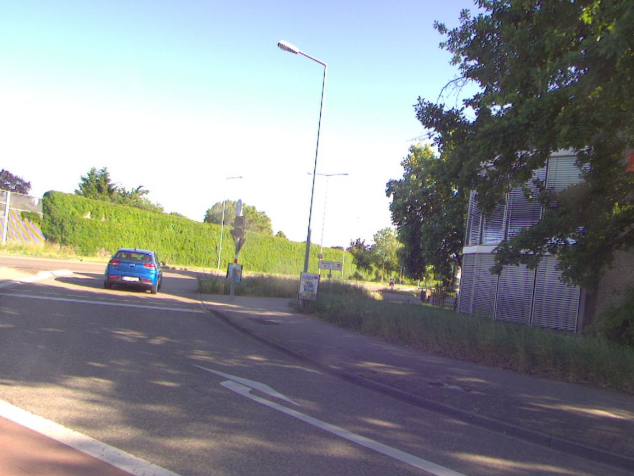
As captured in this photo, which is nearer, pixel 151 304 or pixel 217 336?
pixel 217 336

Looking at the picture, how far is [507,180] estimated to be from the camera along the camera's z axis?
11.5 m

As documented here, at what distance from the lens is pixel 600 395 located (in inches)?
327

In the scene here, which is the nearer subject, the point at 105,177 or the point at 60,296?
the point at 60,296

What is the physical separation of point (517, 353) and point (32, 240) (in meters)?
52.3

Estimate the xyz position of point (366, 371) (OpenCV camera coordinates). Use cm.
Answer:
(81, 209, 866)

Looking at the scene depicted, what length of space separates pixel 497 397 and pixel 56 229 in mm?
53766

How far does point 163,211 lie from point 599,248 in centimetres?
5808

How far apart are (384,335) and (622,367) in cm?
535

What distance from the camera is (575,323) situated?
16957mm

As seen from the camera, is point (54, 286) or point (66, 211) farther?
point (66, 211)

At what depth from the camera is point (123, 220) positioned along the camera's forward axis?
200ft

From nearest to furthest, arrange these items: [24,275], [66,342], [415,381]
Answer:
1. [415,381]
2. [66,342]
3. [24,275]

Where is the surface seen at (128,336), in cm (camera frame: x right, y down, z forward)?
(-347, 176, 1011)

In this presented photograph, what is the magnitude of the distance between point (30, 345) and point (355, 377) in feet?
16.0

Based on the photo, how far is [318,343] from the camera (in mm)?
11229

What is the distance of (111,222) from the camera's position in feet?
196

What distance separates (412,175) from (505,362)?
24374 mm

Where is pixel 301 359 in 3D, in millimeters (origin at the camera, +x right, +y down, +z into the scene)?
(-271, 2107, 9607)

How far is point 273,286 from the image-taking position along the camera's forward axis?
26.9 metres

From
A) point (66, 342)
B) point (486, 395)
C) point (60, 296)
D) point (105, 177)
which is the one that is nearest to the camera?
point (486, 395)

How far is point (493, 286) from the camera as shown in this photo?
64.0ft

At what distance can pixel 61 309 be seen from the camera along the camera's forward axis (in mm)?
12638
